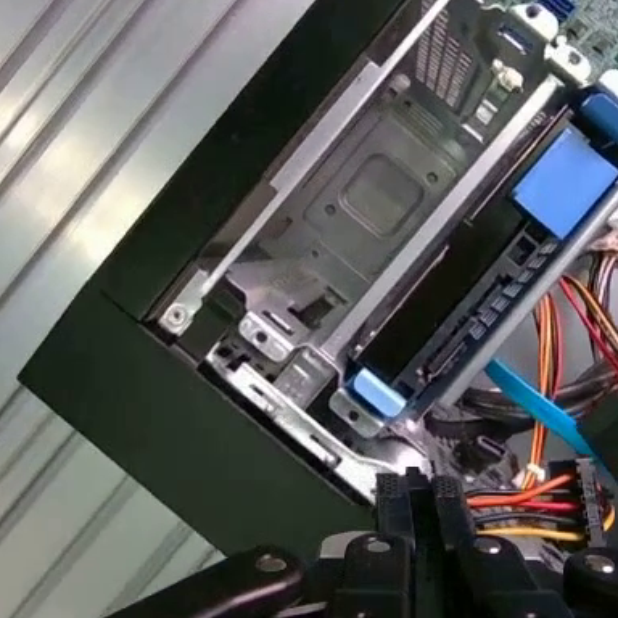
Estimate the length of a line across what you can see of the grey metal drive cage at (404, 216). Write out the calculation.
Actual size ≈ 13.9 cm
Opposite edges: (258, 408), (554, 20)
Size in pixels = √((554 - 258)² + (408 - 20)²) = 488 px
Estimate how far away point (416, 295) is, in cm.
19.1
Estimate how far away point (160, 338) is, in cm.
17.5
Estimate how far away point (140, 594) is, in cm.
35.6
